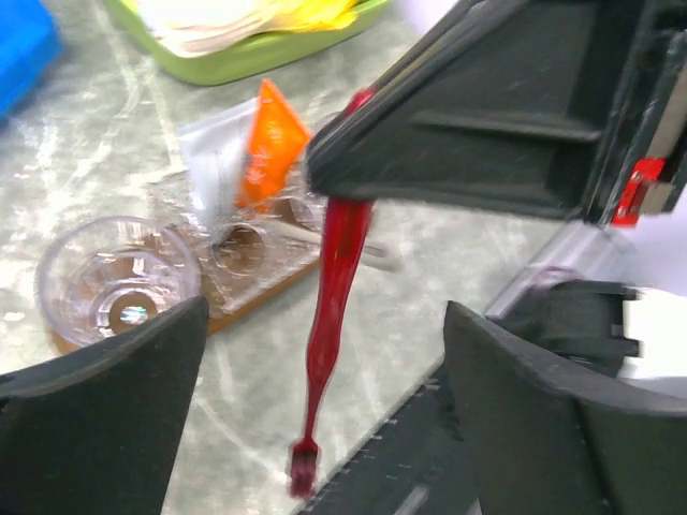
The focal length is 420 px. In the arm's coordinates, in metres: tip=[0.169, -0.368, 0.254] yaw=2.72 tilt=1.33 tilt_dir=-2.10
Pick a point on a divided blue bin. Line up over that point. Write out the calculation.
Divided blue bin: pixel (29, 40)
Going straight down, the gripper lands at: (325, 310)
Offset right in the picture ≈ -0.198 m
Offset up in the picture ≈ 0.253 m
Picture right, in the arm's axes = (cos(yaw), sin(yaw)) = (cos(2.72), sin(2.72)) = (-0.912, 0.409)
Picture up, in the arm's axes = (-sin(yaw), cos(yaw)) = (-0.409, -0.912)
Move = offset right × picture right + offset up × picture up = -0.198 × (-0.912, 0.409) + 0.253 × (-0.409, -0.912) = (0.077, -0.312) m
Goal = tip + move = (0.169, -0.368) + (0.077, -0.312) = (0.246, -0.680) m
Length of the move = √(0.077² + (-0.312)²) = 0.321 m
Already lined up (within 0.02 m)? 0.321 ≥ 0.02, so no
